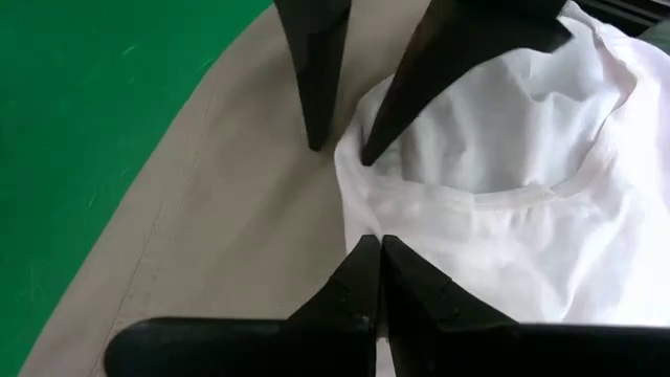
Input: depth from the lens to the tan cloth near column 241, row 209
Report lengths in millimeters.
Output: 128
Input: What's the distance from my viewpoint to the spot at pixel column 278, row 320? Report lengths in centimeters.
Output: 3.6
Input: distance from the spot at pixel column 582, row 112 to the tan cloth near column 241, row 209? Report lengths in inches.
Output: 6.1
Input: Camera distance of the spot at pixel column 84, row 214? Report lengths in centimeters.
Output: 18.6
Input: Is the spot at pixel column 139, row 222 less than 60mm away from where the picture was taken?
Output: No
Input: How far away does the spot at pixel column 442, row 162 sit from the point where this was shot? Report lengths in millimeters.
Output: 142
